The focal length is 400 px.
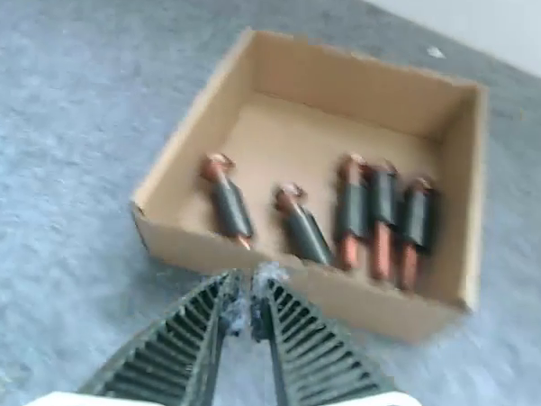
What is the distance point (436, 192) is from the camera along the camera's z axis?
0.234 metres

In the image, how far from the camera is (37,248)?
21.9 cm

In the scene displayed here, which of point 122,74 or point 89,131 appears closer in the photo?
point 89,131

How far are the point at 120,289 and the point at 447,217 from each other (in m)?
0.173

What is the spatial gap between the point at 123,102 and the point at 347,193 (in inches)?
6.67

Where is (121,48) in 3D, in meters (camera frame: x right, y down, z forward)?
(-0.116, -0.121, 0.321)

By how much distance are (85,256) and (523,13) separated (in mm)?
357

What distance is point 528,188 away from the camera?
0.264 metres

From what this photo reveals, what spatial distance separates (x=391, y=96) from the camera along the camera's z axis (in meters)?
0.255

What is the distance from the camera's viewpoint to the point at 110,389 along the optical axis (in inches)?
3.09

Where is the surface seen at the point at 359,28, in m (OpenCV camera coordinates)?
(0.078, -0.153, 0.356)

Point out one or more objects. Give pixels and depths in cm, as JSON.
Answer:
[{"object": "box", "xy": [274, 54], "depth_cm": 26.5}]

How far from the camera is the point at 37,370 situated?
0.604 feet

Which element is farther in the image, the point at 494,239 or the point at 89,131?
the point at 89,131

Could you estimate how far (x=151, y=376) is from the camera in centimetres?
8.4

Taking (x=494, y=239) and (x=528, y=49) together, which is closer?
(x=494, y=239)

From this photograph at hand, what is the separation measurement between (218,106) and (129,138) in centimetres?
7.2

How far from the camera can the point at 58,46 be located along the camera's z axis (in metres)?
0.318
